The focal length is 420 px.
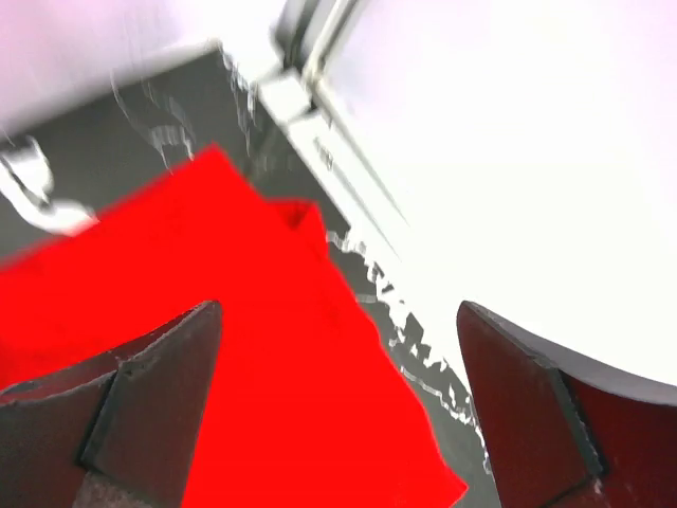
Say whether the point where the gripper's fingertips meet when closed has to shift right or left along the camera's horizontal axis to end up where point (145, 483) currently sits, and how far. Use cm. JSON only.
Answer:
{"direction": "left", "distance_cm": 4.3}

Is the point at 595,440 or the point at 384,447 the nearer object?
the point at 595,440

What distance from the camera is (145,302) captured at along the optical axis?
0.625 feet

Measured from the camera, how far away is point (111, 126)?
196 mm

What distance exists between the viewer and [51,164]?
7.26 inches

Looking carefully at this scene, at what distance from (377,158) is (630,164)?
0.427 feet

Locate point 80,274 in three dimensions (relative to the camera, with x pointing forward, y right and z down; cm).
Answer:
(18.2, -11.6, 0.7)

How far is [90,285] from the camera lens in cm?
18.3

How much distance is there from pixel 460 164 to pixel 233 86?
13.1 cm

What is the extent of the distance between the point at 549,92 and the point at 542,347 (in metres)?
0.12

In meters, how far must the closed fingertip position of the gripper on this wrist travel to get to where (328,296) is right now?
0.07

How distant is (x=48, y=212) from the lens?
181mm

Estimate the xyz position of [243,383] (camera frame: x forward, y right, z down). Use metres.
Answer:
(0.201, -0.048, 0.061)

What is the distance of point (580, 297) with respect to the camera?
22.2 centimetres

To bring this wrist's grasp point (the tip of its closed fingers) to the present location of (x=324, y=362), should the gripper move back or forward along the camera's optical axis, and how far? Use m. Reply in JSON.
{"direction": "forward", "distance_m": 0.069}

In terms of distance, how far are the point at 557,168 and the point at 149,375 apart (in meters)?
0.18

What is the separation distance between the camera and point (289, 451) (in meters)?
0.20

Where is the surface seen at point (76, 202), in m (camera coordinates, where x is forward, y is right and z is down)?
(0.186, -0.121, -0.025)

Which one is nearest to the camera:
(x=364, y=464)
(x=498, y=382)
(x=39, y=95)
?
(x=498, y=382)

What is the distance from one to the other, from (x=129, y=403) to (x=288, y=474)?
141 mm

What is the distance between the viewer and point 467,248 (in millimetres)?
261

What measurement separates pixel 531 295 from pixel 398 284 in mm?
82

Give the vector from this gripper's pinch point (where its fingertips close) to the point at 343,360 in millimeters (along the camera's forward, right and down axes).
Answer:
(73, 2, 35)

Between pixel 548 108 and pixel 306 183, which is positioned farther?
pixel 306 183

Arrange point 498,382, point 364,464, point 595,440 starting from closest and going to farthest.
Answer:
point 595,440, point 498,382, point 364,464

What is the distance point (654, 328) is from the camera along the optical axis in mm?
199

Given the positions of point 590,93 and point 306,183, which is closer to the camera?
point 590,93
